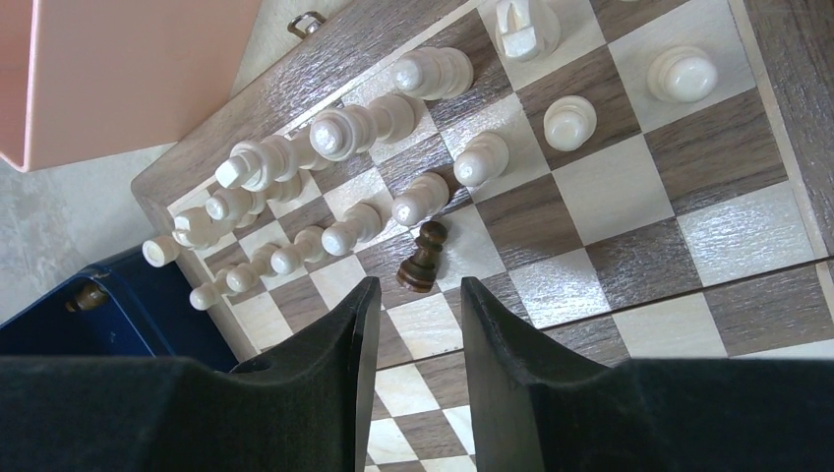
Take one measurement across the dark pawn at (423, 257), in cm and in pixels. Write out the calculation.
Actual span ≈ 2.9 cm
Endpoints: (410, 290), (439, 222)
Span in the image = √((439 - 410)² + (290 - 222)²) = 74 px
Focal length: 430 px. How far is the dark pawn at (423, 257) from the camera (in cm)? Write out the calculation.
Depth = focal length · actual span / span in the image = 430 · 2.9 / 74 = 16.9 cm
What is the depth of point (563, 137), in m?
0.118
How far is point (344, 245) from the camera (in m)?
0.159
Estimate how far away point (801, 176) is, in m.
0.124
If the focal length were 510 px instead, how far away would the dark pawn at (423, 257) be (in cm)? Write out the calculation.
Depth = focal length · actual span / span in the image = 510 · 2.9 / 74 = 20.0 cm
